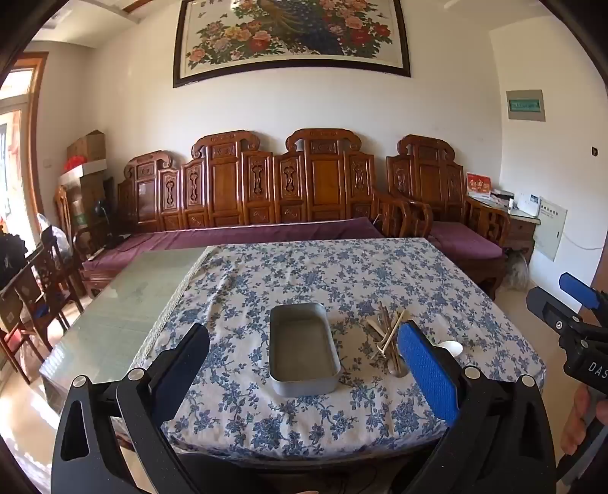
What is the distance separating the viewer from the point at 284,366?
1.419 ft

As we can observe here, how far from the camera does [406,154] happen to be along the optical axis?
58.91 inches

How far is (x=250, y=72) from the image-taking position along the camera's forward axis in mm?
1264

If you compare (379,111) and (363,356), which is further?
(379,111)

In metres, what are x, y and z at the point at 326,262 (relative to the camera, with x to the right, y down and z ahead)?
(0.079, 0.015, 0.815)

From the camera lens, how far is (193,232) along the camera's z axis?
1.509 metres

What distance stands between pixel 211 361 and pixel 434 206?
5.789 ft

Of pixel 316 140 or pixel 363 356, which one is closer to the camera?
pixel 363 356

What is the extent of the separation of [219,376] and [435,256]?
33.70 inches

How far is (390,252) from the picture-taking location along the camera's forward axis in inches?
34.51

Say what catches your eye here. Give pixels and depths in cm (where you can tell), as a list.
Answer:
- blue floral tablecloth (304, 273): 75.4 cm
- carved wooden sofa (247, 197): 156.7 cm
- glass-topped table (125, 304)
- empty grey metal tin (304, 350): 46.8 cm

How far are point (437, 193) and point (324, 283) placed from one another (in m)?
1.407

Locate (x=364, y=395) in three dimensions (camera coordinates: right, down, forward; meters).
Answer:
(0.109, 0.247, 0.360)

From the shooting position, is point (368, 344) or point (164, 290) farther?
point (164, 290)

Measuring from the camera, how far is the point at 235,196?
5.128ft

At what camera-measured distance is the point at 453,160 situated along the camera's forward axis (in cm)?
148.1

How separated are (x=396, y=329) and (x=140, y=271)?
938mm

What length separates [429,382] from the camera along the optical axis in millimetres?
78
